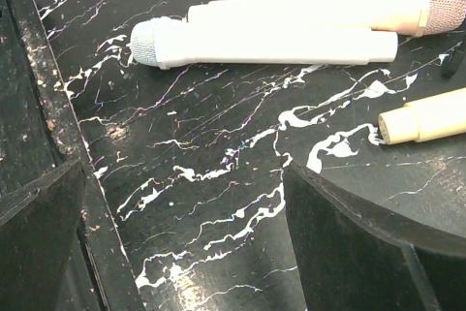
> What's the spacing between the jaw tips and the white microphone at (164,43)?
21.7 centimeters
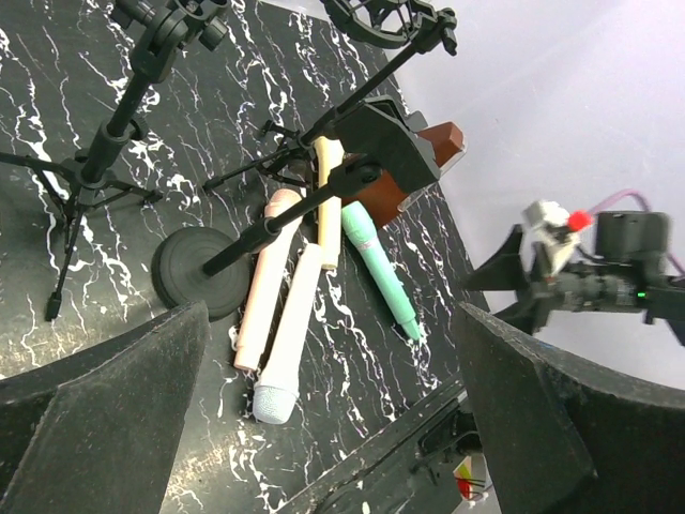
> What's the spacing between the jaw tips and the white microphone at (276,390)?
32.1 centimeters
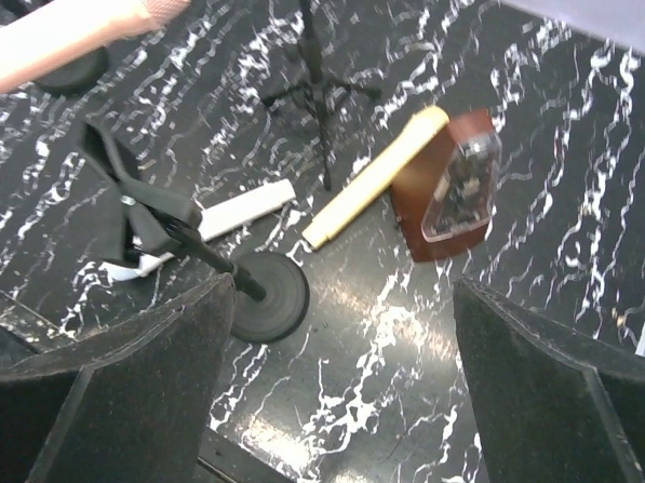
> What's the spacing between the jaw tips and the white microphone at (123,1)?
25.9 centimeters
